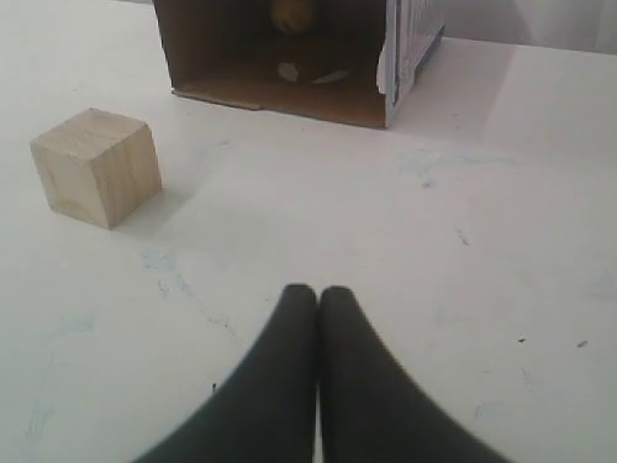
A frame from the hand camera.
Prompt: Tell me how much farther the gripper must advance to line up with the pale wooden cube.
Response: 30.6 cm.

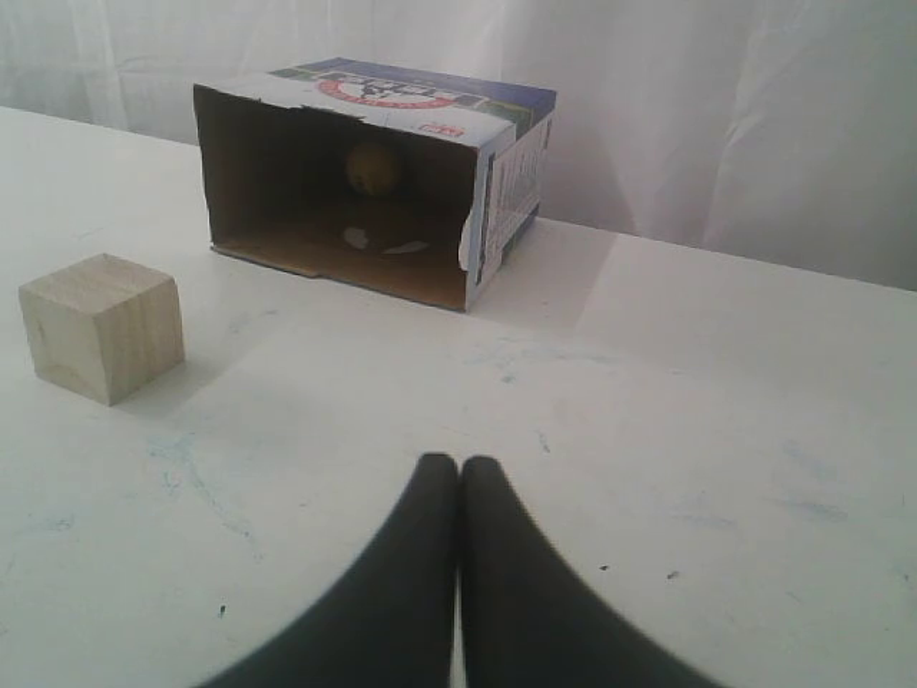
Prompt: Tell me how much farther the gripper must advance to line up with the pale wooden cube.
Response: 27.8 cm.

